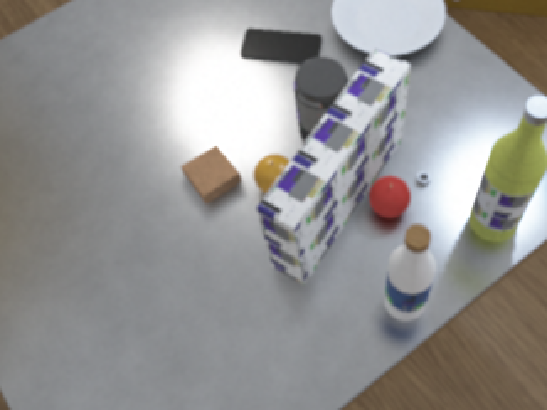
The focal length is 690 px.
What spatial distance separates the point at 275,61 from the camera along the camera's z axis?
1.214m

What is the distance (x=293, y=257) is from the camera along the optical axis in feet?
3.097

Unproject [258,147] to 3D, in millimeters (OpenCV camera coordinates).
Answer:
(-24, -97, 1142)

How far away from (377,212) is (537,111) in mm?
325

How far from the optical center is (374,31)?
1.223m

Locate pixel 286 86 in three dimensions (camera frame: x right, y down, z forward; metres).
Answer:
(0.024, -0.208, 1.192)

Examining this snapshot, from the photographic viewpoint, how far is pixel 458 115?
1.130 metres

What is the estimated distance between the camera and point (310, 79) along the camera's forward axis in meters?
1.010

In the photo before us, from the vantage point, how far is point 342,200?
0.980 meters

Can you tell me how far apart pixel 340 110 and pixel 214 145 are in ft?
0.905

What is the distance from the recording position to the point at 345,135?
0.899 metres

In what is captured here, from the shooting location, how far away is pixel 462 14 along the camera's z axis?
2188 mm

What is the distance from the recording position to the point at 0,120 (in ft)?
4.001

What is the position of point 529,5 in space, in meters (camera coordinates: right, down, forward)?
(0.810, -0.630, 2.105)

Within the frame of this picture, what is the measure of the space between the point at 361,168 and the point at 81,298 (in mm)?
460
